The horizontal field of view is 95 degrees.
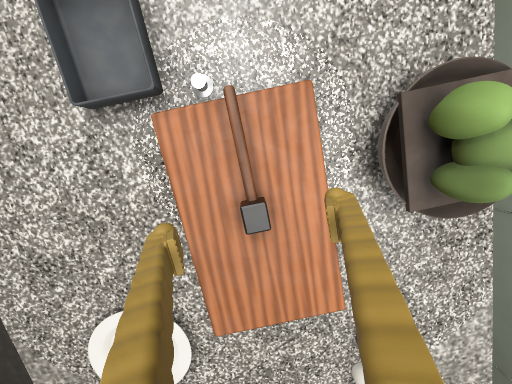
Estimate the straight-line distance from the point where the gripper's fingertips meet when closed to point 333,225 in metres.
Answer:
0.077

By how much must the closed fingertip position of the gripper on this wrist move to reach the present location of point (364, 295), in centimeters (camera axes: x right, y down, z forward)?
(4.4, 0.7, -14.3)

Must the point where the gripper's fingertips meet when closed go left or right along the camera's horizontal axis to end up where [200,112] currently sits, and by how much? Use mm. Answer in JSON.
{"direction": "left", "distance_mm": 103}

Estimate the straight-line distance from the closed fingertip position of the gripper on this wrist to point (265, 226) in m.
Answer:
0.228

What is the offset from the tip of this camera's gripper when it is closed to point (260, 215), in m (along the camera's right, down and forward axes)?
(0.012, 0.013, 0.219)

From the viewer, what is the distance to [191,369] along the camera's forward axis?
1.956 feet

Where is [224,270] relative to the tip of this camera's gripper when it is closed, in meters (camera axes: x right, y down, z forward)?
(-0.067, 0.142, 0.292)

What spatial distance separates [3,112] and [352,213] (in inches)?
25.50

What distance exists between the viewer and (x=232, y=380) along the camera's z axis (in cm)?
60.8

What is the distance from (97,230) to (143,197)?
0.418 ft

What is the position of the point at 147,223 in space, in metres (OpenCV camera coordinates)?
(-0.235, 0.068, 0.513)

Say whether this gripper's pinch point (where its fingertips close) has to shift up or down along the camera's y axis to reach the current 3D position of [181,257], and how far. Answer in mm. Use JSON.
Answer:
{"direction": "down", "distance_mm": 25}

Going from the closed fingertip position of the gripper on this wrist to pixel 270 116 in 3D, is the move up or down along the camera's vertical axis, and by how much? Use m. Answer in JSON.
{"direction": "up", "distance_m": 0.179}

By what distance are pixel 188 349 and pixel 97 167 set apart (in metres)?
0.464

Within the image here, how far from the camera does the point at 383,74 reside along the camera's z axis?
470mm

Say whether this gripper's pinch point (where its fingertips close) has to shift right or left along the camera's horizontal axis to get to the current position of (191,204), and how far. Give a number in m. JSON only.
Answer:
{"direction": "left", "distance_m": 0.130}

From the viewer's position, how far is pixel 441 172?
1.240 feet

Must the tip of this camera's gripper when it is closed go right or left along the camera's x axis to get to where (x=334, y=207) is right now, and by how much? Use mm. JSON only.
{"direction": "right", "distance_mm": 65}

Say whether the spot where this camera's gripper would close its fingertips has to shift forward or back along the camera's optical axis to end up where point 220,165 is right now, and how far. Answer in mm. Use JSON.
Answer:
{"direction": "forward", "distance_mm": 245}

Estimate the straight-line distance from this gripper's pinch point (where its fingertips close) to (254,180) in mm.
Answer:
260
